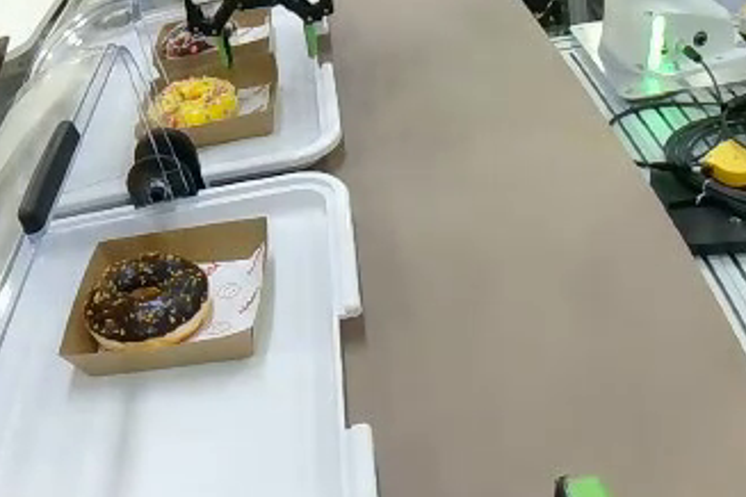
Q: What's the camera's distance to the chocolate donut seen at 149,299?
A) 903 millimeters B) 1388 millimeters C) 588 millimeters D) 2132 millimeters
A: C)
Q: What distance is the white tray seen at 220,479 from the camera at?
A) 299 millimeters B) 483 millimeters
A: B)
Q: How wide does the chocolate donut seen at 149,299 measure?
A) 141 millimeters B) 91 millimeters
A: B)
